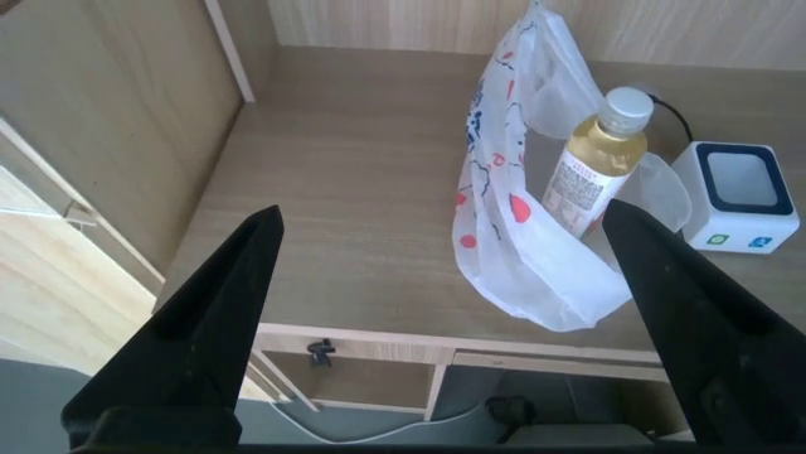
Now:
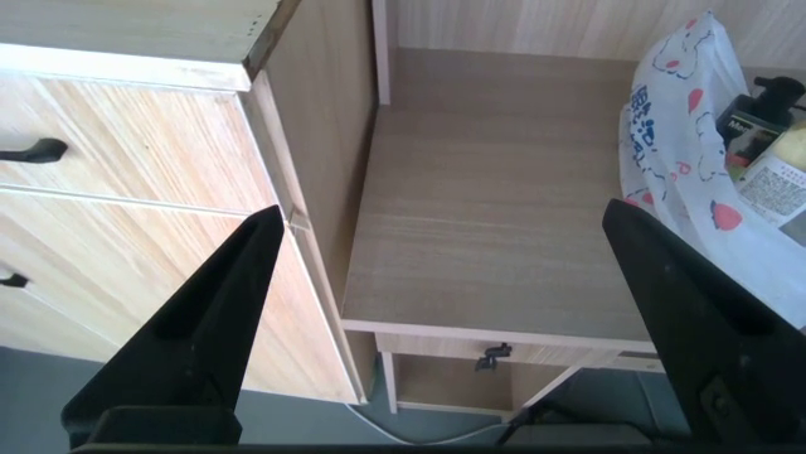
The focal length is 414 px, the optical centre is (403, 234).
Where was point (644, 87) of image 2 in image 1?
[483, 79]
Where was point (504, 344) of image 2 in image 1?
[325, 340]
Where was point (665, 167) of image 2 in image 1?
[484, 158]
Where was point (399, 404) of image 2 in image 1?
[318, 402]
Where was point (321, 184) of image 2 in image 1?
[125, 180]
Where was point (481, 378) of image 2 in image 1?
[400, 377]
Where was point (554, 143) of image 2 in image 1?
[412, 138]
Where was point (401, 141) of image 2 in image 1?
[256, 138]
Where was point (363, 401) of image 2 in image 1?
[284, 399]
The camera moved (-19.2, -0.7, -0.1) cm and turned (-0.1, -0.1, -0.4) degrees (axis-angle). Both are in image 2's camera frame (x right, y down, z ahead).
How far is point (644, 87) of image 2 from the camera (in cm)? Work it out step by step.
Same point in image 1: (483, 79)
Lens distortion: small
Without the rotation = (483, 79) rotated by (0.1, 0.1, 0.4) degrees = (485, 79)
Disparity in x = 485 - 644 = -159 px
Pixels from centre = 485 - 403 = 82 px
Depth = (focal length * move right - pixels from centre * move ahead) / disparity = (414 * (-19.2) - 82 * (-0.1)) / (-159) = (-7948.8 - (-8.2)) / (-159) = -7940.6 / (-159) = 49.9 cm
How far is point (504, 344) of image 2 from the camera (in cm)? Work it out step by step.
Same point in image 1: (325, 340)
Lens distortion: small
Without the rotation = (325, 340) rotated by (0.1, 0.1, 0.4) degrees = (325, 339)
Disparity in x = 325 - 504 = -179 px
Pixels from centre = 325 - 403 = -78 px
Depth = (focal length * move right - pixels from centre * move ahead) / disparity = (414 * (-19.2) - (-78) * (-0.1)) / (-179) = (-7948.8 - 7.8) / (-179) = -7956.6 / (-179) = 44.5 cm
